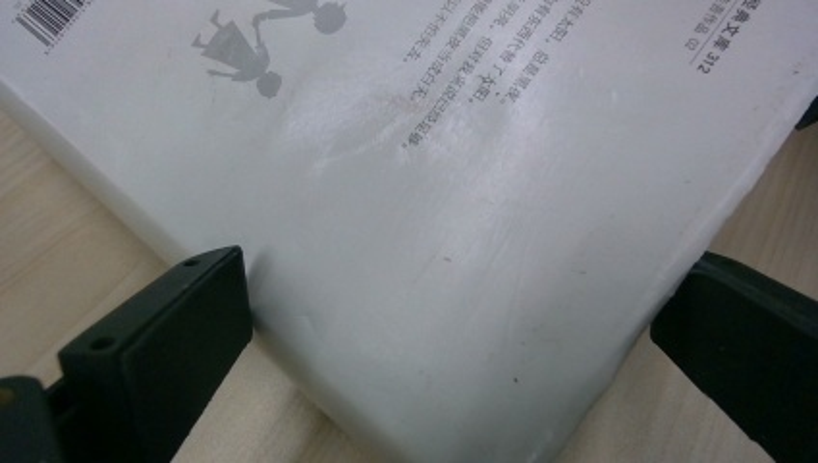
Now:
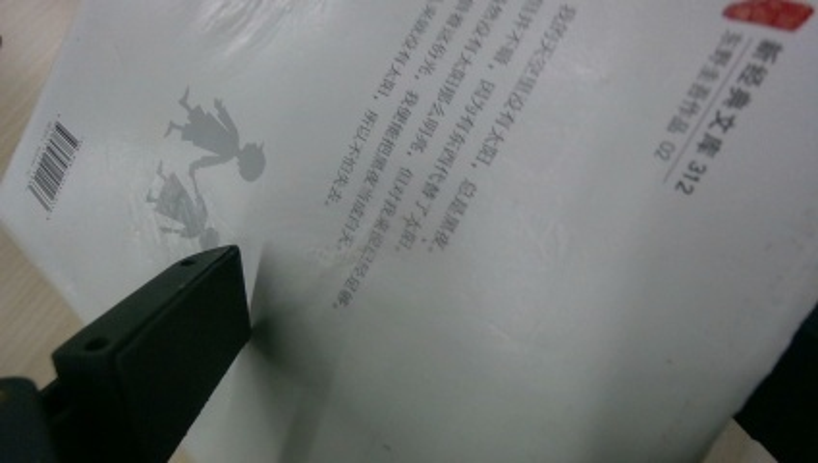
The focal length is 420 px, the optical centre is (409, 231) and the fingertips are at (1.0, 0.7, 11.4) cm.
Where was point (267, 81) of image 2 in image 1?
out of view
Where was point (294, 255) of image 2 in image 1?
[364, 100]
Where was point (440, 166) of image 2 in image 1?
[518, 38]
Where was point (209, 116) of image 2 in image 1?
out of view
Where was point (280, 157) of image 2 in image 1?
[362, 16]
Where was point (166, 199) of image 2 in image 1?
[219, 45]
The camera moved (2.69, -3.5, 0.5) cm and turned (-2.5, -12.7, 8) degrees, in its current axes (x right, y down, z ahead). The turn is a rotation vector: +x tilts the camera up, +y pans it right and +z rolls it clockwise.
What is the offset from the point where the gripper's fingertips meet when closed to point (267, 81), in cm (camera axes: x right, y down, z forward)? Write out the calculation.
In image 1: out of view, so can't triangulate
Depth by eye ≈ 9.6 cm
Right of the camera = (x - centre x) · depth / focal length = (267 - 409) · 9.6 / 420 = -3.2 cm
Down from the camera = (y - centre y) · depth / focal length = (81 - 231) · 9.6 / 420 = -3.4 cm
Offset = (right, down, depth) - fingertips = (-3.2, -3.4, 9.6) - (1.0, 0.7, 11.4) = (-4.2, -4.1, -1.8) cm
Between the fingers? no
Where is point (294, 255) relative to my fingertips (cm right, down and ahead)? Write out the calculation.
In image 1: (364, 100)
Lens distortion: small
Without the rotation = (364, 100) rotated by (2.5, 12.7, -8) degrees = (438, 81)
Shift in y = 81 - 255 = -174 px
Pixels from centre = 81 - 231 = -150 px
Depth = (focal length · move down - pixels from centre · move ahead) / shift = (420 · (-3.5) - (-150) · 0.5) / (-174) = (-1470 - (-75)) / (-174) = -1395 / (-174) = 8.0 cm
Right of the camera = (x - centre x) · depth / focal length = (294 - 409) · 8.0 / 420 = -2.2 cm
Down from the camera = (y - centre y) · depth / focal length = (255 - 231) · 8.0 / 420 = 0.5 cm
Offset = (right, down, depth) - fingertips = (-2.2, 0.5, 8.0) - (1.0, 0.7, 11.4) = (-3.2, -0.2, -3.4) cm
Between the fingers? maybe
